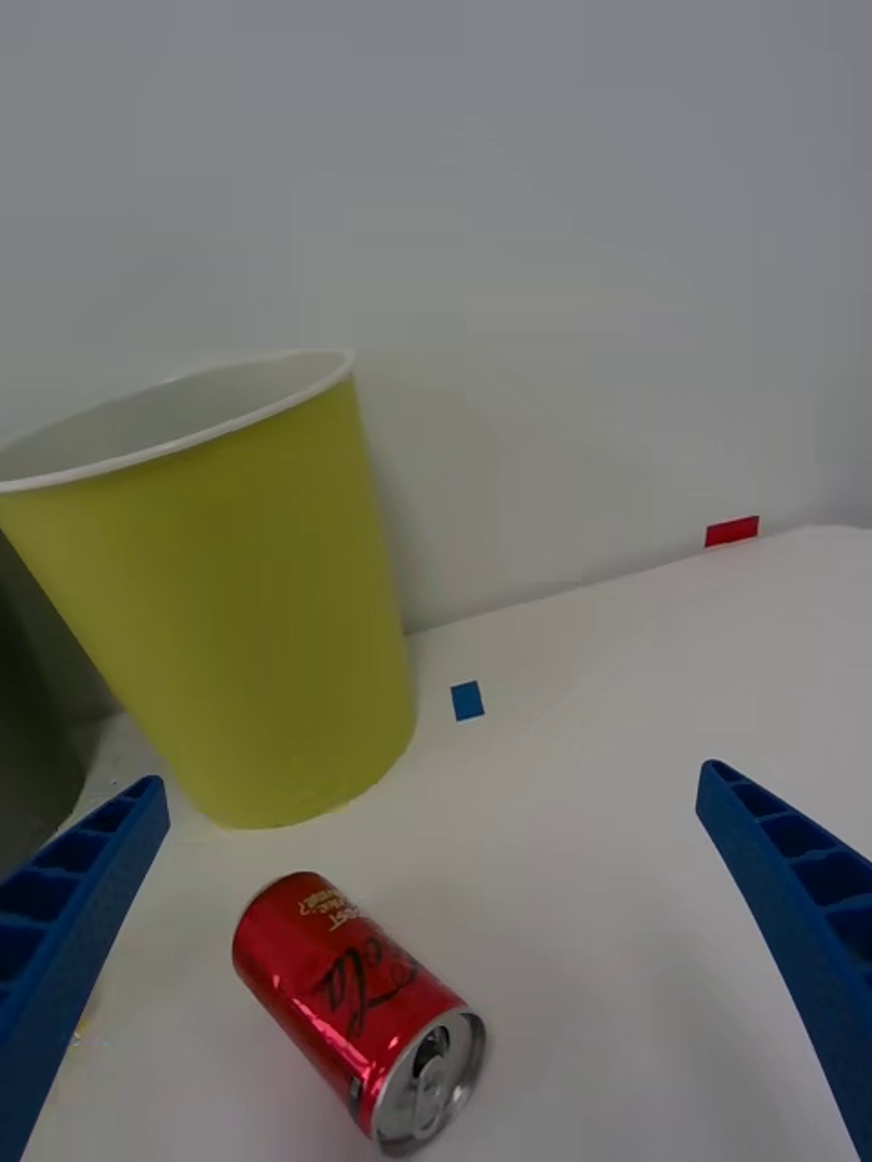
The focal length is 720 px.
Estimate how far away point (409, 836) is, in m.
0.382
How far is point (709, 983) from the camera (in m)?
0.280
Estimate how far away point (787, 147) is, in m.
0.444
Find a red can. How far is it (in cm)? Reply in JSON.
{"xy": [400, 1055], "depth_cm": 23.1}
